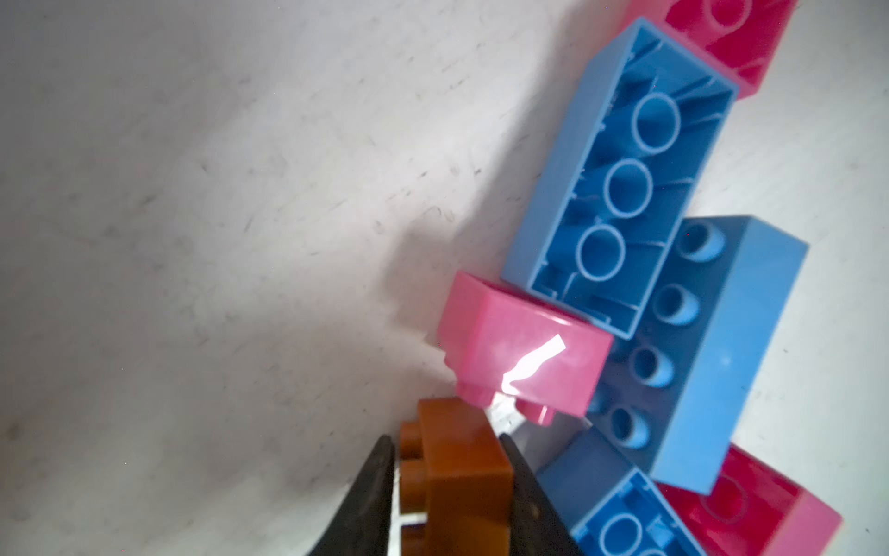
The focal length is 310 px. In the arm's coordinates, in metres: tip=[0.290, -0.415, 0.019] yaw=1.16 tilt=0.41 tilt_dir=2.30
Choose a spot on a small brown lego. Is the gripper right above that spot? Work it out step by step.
Small brown lego: pixel (461, 485)
Where the gripper would land: (442, 448)
Error right in the image ≈ -0.001 m
Error up in the image ≈ 0.010 m (measured in the arm's xy plane; from this camera angle, the point appears below the landing spot)
Image right, in the arm's axes = (cos(yaw), sin(yaw)) = (cos(1.16), sin(1.16)) = (0.399, 0.917)
Image up, in the arm's axes = (-sin(yaw), cos(yaw)) = (-0.917, 0.399)
Move = error right × image right + error up × image up = -0.001 × (0.399, 0.917) + 0.010 × (-0.917, 0.399) = (-0.010, 0.003) m
Goal = tip + move = (0.290, -0.415) + (-0.010, 0.003) = (0.280, -0.412) m
Distance to move = √((-0.010)² + 0.003²) = 0.010 m
Lined up (within 0.02 m)? 0.010 < 0.02, so yes
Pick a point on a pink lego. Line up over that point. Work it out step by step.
Pink lego: pixel (524, 356)
Where the gripper would land: (442, 448)
Error right in the image ≈ 0.012 m
Error up in the image ≈ 0.036 m
Image right, in the arm's axes = (cos(yaw), sin(yaw)) = (cos(1.16), sin(1.16)) = (0.399, 0.917)
Image up, in the arm's axes = (-sin(yaw), cos(yaw)) = (-0.917, 0.399)
Move = error right × image right + error up × image up = 0.012 × (0.399, 0.917) + 0.036 × (-0.917, 0.399) = (-0.028, 0.025) m
Goal = tip + move = (0.290, -0.415) + (-0.028, 0.025) = (0.262, -0.390) m
Distance to move = √((-0.028)² + 0.025²) = 0.038 m
Already lined up (within 0.02 m)? 0.038 ≥ 0.02, so no
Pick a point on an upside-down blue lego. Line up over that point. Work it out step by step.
Upside-down blue lego: pixel (621, 183)
Where the gripper would land: (442, 448)
Error right in the image ≈ 0.044 m
Error up in the image ≈ 0.072 m
Image right, in the arm's axes = (cos(yaw), sin(yaw)) = (cos(1.16), sin(1.16)) = (0.399, 0.917)
Image up, in the arm's axes = (-sin(yaw), cos(yaw)) = (-0.917, 0.399)
Move = error right × image right + error up × image up = 0.044 × (0.399, 0.917) + 0.072 × (-0.917, 0.399) = (-0.048, 0.069) m
Goal = tip + move = (0.290, -0.415) + (-0.048, 0.069) = (0.242, -0.346) m
Distance to move = √((-0.048)² + 0.069²) = 0.084 m
Already lined up (within 0.02 m)? 0.084 ≥ 0.02, so no
